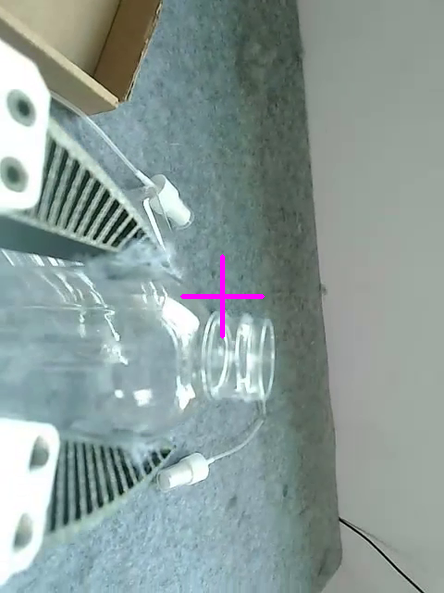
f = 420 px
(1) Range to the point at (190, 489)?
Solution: 37.9 centimetres
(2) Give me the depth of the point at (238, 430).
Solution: 42.3 centimetres
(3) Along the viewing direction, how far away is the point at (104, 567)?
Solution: 31.3 centimetres
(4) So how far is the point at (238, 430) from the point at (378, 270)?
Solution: 23.1 centimetres
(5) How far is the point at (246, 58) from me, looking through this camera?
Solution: 36.8 centimetres
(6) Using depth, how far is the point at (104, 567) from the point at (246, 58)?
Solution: 42.8 centimetres
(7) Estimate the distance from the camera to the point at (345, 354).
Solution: 53.4 centimetres
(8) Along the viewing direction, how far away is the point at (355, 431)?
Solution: 57.0 centimetres
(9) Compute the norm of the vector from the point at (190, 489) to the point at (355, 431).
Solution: 28.3 centimetres
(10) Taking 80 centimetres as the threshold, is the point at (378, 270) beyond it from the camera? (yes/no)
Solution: No
